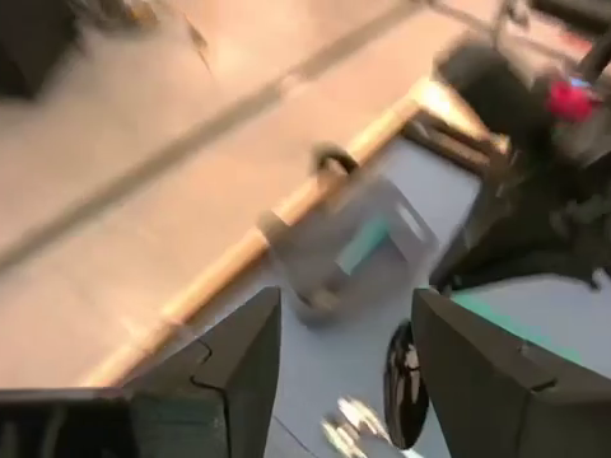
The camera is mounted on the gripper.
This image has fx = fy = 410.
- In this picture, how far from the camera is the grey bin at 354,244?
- About 23.1 inches
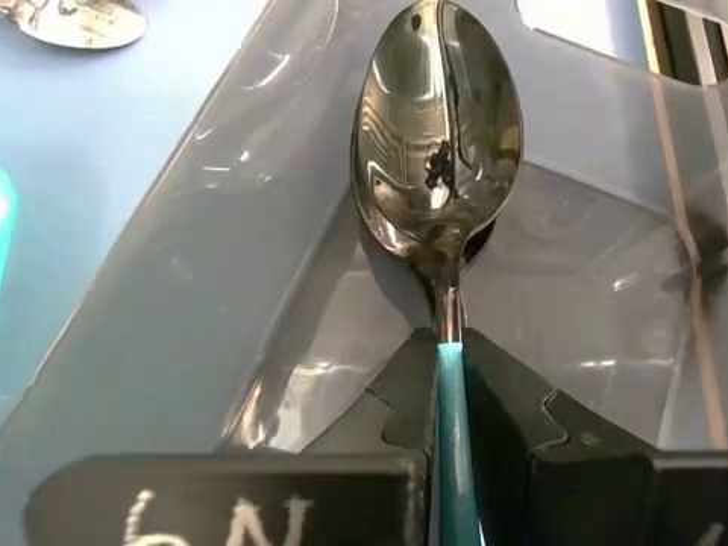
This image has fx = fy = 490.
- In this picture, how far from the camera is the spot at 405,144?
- About 4.3 inches
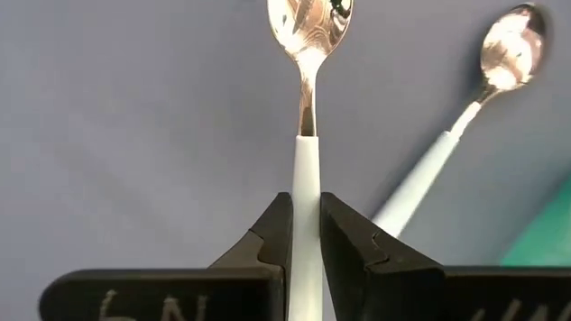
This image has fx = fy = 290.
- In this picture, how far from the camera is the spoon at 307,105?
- About 4.3 inches
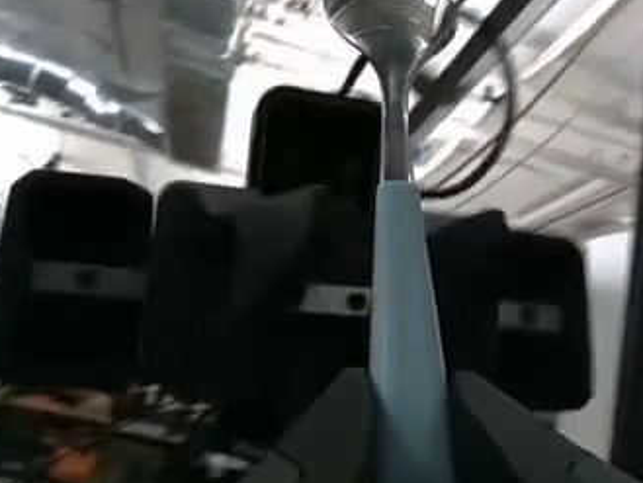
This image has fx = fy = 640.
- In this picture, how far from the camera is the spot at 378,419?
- About 3.6 inches
